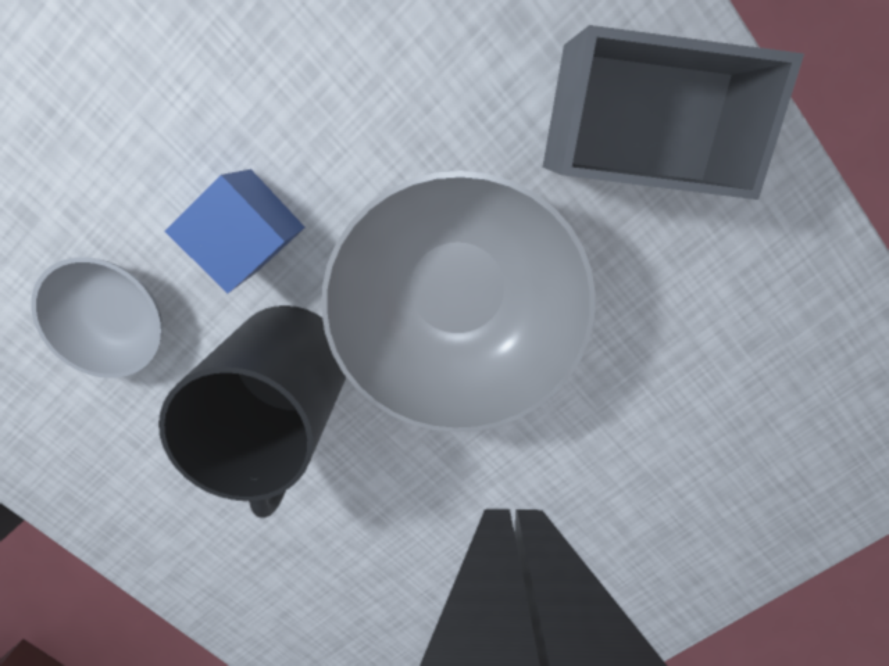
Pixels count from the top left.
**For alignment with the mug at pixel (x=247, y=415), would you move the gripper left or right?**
Left.

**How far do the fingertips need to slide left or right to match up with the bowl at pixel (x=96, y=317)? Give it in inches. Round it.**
Probably 10 in left.

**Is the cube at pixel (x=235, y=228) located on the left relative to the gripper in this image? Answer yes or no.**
yes

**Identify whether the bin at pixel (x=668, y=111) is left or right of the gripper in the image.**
From what I can see, right.

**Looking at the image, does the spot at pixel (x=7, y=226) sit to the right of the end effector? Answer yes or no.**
no

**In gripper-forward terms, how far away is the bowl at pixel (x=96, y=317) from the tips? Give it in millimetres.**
Close to 272 mm.

